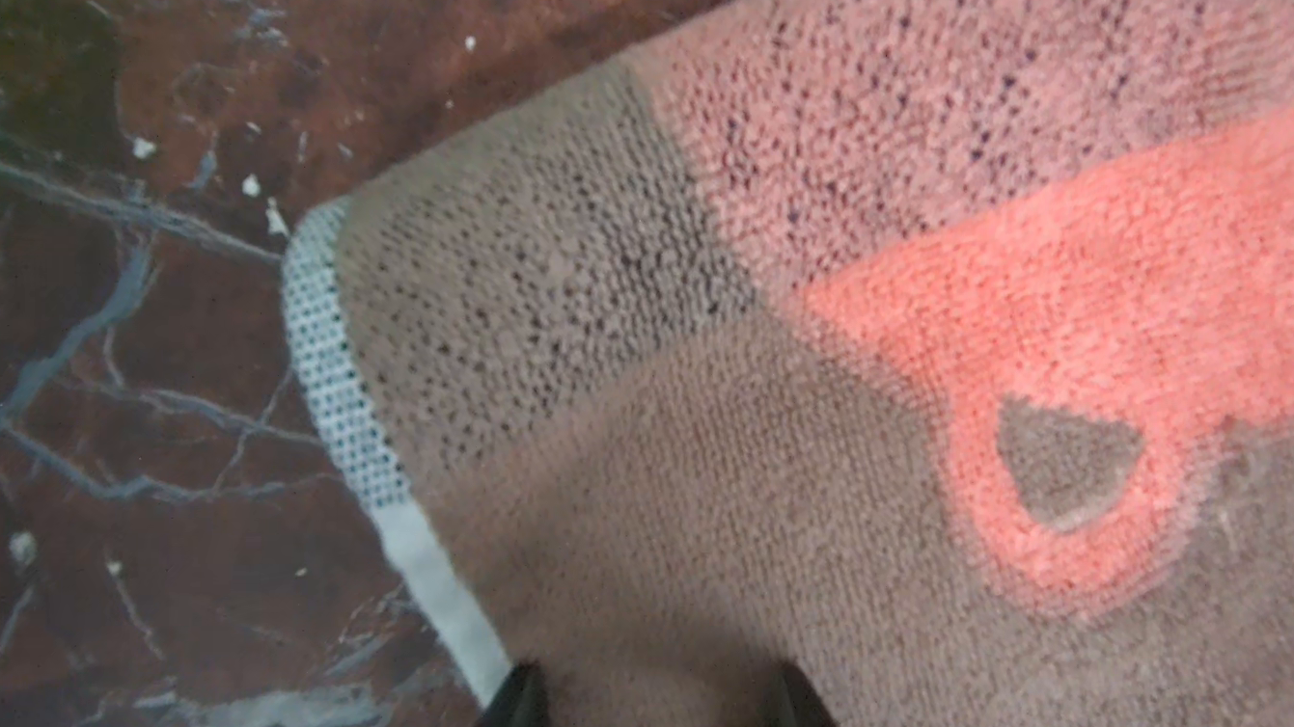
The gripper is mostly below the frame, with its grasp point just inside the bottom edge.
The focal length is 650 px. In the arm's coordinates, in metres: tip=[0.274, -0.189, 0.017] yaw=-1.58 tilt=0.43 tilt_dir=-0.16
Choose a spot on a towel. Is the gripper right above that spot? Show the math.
Towel: at (994, 337)
Going straight down, the gripper lands at: (654, 713)
Gap right in the image ~ 0.046 m
Gap up in the image ~ 0.051 m
Image right, in the arm's axes = (cos(yaw), sin(yaw)) = (cos(-1.58), sin(-1.58)) = (-0.009, -1.000)
Image up, in the arm's axes = (-sin(yaw), cos(yaw)) = (1.000, -0.009)
Move = gap right * image right + gap up * image up = 0.046 * (-0.009, -1.000) + 0.051 * (1.000, -0.009) = (0.051, -0.046) m
Goal = tip + move = (0.274, -0.189) + (0.051, -0.046) = (0.325, -0.235) m
Distance to move = sqrt(0.051**2 + (-0.046)**2) = 0.069 m
Lined up (within 0.02 m)? 0.069 >= 0.02, so no
